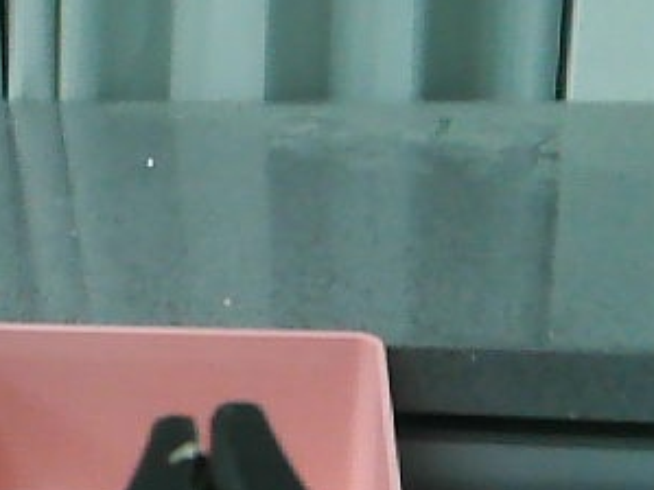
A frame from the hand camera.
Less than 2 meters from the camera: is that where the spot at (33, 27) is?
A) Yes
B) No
A
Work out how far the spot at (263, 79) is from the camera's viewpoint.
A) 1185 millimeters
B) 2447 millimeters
A
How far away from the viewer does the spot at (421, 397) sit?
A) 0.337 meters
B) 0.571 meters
B
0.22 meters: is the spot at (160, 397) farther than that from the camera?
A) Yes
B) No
A
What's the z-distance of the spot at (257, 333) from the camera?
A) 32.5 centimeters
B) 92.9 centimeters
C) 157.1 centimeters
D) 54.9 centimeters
D
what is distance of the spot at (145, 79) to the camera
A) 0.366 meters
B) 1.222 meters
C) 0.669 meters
B
